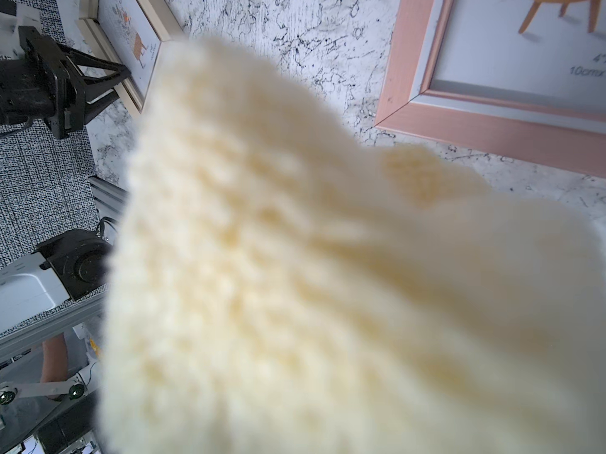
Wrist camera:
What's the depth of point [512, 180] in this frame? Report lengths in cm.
16.7 centimeters
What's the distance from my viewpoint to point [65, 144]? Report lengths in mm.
588 millimeters
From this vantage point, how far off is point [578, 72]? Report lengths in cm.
13.9 centimeters
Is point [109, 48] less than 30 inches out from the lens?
Yep
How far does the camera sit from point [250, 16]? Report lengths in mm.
247 millimeters
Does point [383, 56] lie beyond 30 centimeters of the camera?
Nope
